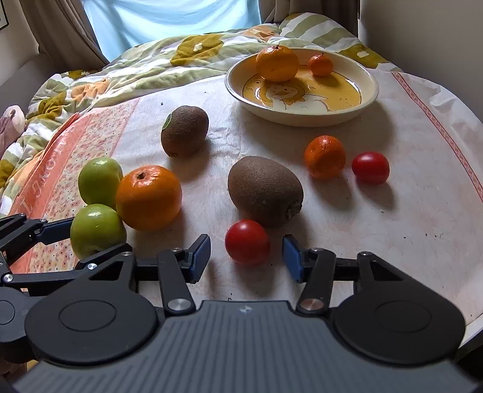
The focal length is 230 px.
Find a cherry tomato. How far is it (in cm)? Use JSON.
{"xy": [247, 243], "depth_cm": 12.8}
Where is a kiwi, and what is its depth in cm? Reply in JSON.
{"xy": [264, 190], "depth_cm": 15.7}
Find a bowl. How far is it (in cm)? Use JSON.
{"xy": [312, 101], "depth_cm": 25.6}
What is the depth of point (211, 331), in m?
0.046
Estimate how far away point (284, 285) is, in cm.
14.5
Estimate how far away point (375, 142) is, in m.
0.212
